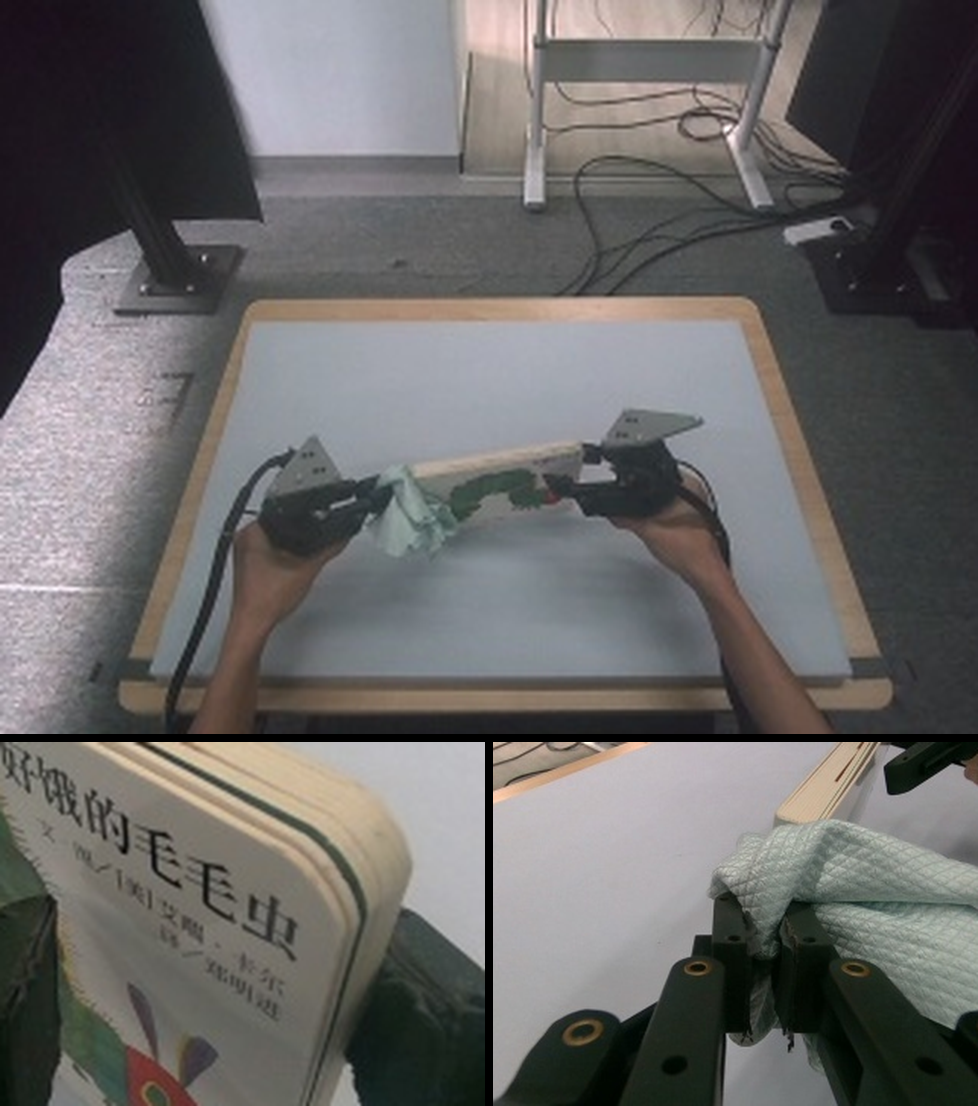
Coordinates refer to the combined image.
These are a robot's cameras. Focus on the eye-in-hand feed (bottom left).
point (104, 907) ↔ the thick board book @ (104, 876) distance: 0.6 centimeters
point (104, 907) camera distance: 9.0 centimeters
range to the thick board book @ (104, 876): 8.5 centimeters
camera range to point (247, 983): 7.8 centimeters
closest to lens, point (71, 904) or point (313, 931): point (313, 931)
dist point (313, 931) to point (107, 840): 2.9 centimeters
